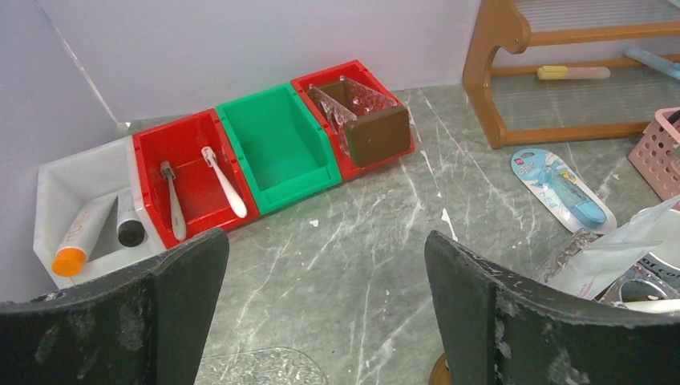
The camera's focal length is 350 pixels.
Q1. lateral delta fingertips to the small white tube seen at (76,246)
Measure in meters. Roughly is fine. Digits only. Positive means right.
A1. -0.30

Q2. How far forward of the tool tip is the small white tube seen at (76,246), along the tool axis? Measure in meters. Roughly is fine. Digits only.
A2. 0.12

